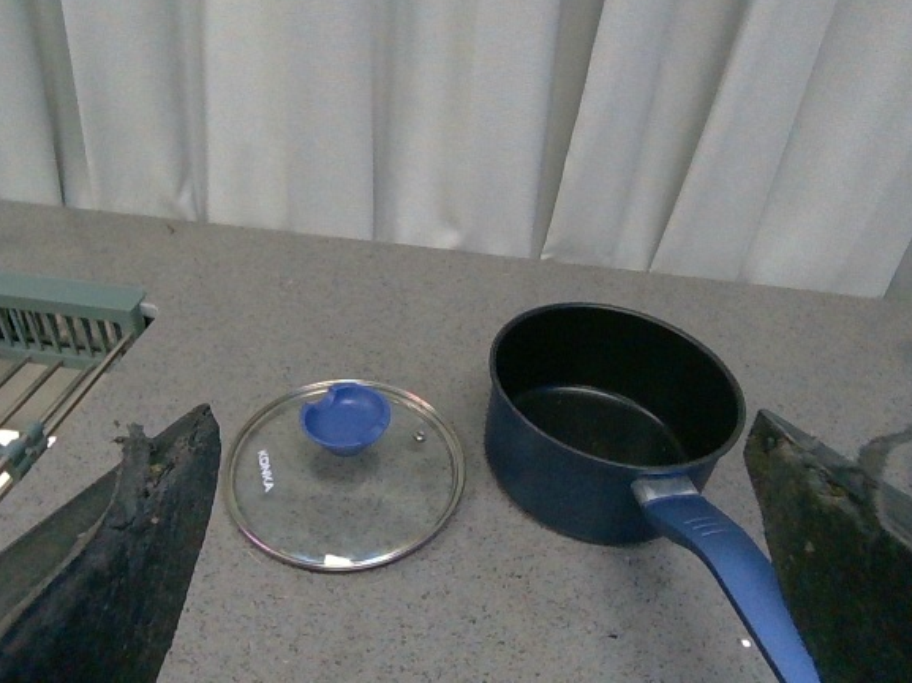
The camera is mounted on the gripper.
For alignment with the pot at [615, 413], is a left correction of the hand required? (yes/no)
No.
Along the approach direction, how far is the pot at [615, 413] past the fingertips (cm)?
32.3
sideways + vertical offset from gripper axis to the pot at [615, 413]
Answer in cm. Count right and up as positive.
[14.9, -25.9]
